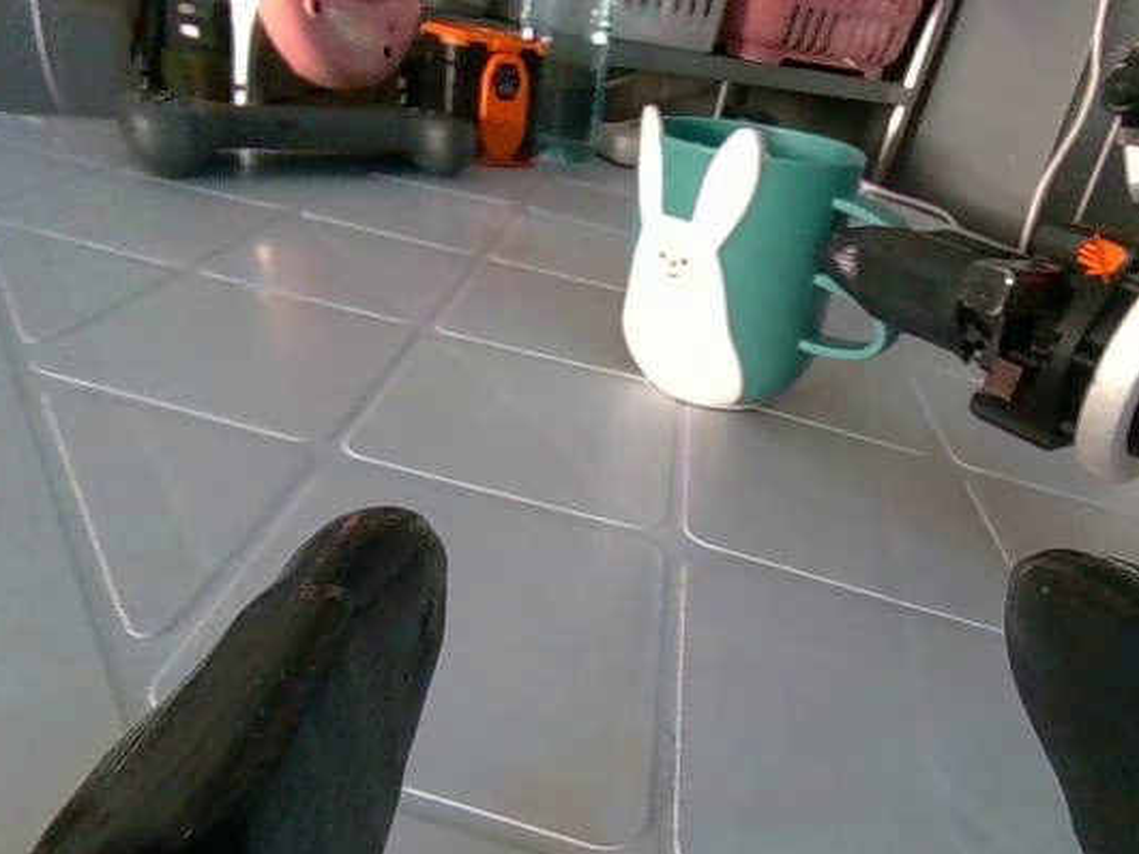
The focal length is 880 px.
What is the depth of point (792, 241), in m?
0.30
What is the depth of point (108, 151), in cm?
49.1
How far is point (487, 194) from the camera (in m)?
0.56
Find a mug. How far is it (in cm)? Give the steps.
Location: (734, 258)
Edges: (748, 407), (773, 127)
Size in pixels = √((773 − 748)² + (407 − 127)²) = 281 px
Actual size ≈ 10.4 cm
Distance from the camera = focal length × actual size ÷ size in pixels = 880 × 10.4 ÷ 281 = 32.6 cm
